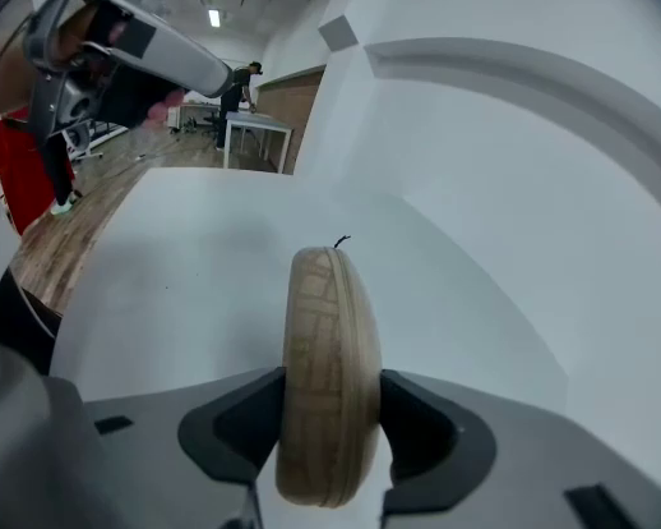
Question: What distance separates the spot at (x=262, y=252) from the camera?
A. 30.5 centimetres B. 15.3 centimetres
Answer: A.

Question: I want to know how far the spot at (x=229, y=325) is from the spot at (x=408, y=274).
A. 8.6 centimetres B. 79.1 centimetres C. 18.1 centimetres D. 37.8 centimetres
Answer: D.

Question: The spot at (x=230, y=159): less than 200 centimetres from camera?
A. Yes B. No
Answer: B.

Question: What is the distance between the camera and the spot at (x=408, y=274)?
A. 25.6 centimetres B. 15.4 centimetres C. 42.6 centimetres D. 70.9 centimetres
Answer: C.

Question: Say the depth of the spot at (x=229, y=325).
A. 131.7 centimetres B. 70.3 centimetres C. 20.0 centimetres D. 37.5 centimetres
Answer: C.

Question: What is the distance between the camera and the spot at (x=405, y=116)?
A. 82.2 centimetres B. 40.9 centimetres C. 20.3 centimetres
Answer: A.

